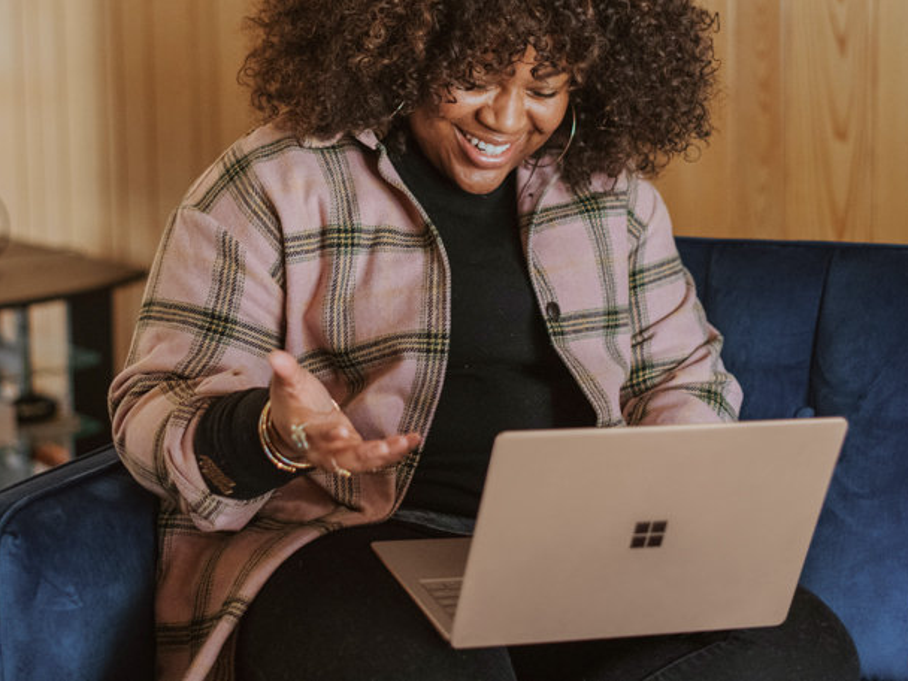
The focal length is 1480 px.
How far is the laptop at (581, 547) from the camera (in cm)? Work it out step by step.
Opposite edges: (372, 547), (816, 527)
Real size ≈ 36.4 cm
Size in pixels = √((816 − 372)² + (547 − 527)²) = 444 px
Depth = focal length × real size ÷ size in pixels = 1480 × 36.4 ÷ 444 = 121.3 cm
